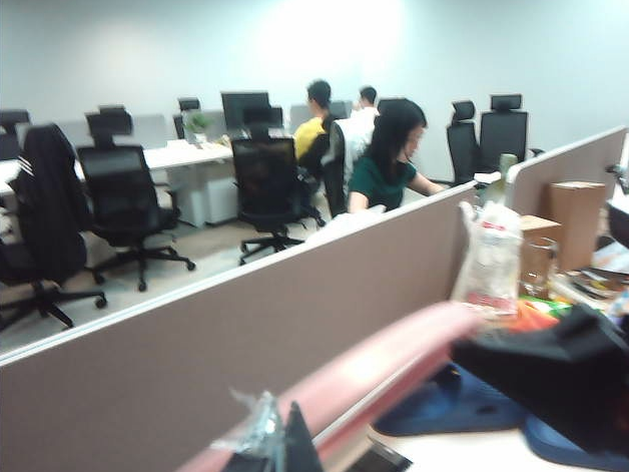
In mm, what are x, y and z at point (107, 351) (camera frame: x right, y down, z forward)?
(-191, 107, 428)

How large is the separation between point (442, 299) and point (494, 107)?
3955 millimetres

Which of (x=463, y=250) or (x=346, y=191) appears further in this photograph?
(x=346, y=191)

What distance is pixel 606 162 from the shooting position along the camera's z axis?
5.595 ft

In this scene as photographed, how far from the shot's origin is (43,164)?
2295mm

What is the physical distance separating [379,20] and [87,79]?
126.79 inches

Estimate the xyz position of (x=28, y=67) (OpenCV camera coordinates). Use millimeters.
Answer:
(-2761, -1627, 4477)

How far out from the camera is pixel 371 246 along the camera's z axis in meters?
0.701

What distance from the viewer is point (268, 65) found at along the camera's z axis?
17.351 feet

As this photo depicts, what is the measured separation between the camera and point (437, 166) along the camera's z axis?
5050 millimetres

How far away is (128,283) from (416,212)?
2816mm

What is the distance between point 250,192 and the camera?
10.791ft

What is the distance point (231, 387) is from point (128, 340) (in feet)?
0.523

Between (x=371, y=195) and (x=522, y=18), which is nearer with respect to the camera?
(x=371, y=195)

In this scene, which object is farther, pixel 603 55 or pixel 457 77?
pixel 457 77

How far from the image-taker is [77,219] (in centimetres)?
257.6

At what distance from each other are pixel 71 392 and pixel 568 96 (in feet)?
15.679

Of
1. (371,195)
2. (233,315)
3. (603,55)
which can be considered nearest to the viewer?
(233,315)

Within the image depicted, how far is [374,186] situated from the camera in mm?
1956

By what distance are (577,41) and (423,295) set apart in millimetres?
4303

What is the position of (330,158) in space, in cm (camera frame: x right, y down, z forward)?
(7.3, -36.0, 211.8)

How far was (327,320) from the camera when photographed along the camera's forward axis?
0.660m

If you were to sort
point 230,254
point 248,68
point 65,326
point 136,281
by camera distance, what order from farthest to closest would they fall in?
point 248,68
point 230,254
point 136,281
point 65,326
